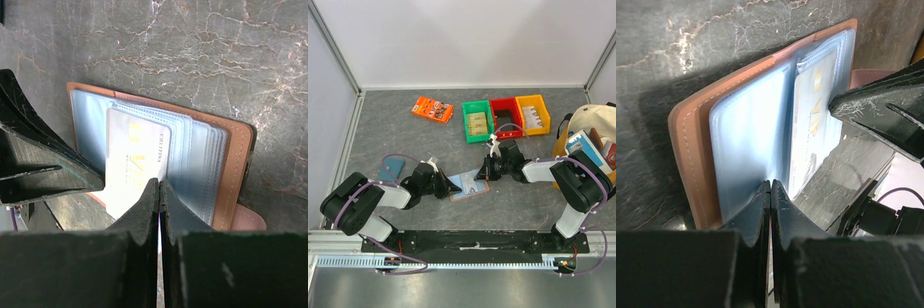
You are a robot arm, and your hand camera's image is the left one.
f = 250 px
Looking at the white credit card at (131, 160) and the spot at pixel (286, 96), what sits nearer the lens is the spot at pixel (286, 96).
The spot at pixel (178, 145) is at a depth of 140 millimetres.
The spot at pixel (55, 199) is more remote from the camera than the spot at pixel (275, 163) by 218 millimetres.
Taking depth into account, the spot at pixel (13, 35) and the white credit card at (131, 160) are 260 millimetres apart.
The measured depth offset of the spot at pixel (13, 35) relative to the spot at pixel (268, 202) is 194 millimetres.
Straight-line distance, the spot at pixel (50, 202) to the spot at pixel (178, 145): 268 millimetres.
